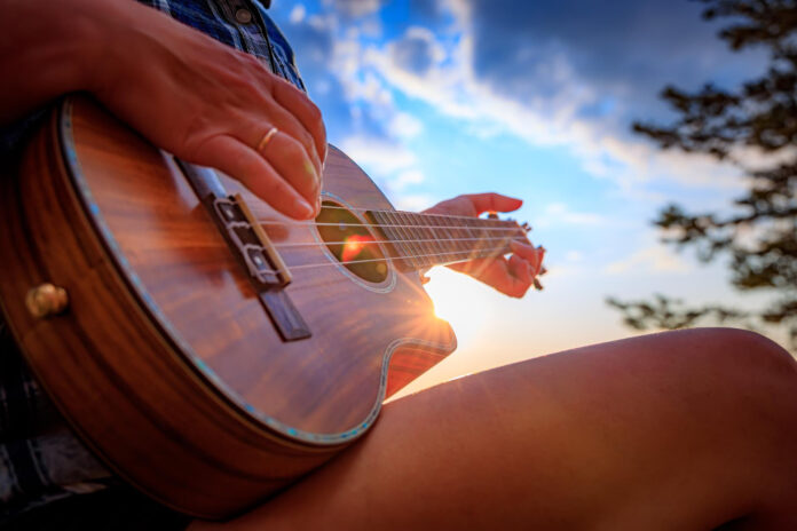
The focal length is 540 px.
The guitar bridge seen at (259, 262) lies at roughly 10.2 in from the camera.
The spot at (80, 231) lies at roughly 7.8 in from the camera.
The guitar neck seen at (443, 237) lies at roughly 20.6 in from the camera.
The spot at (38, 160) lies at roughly 8.3 in from the camera.
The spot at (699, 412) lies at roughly 9.7 in from the camera.
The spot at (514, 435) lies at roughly 9.3 in from the camera.
